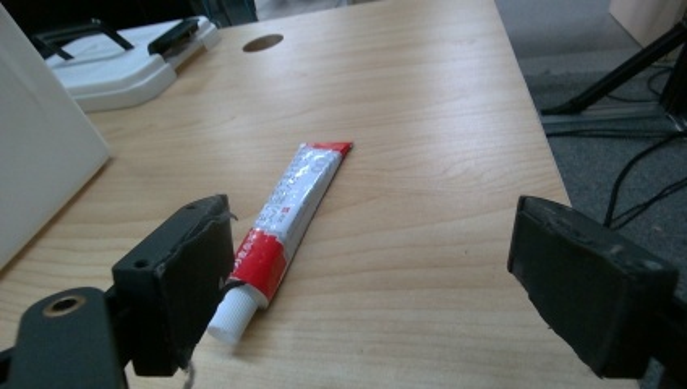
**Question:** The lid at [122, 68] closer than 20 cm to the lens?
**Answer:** no

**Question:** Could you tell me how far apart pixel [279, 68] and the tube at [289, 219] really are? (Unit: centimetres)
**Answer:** 22.2 cm

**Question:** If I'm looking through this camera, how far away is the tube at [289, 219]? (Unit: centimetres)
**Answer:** 16.2 cm

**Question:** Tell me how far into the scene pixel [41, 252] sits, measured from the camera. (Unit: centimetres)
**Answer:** 20.8 cm

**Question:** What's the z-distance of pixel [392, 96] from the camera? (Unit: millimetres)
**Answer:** 254 mm

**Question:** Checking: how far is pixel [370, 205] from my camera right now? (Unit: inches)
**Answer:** 7.1 in

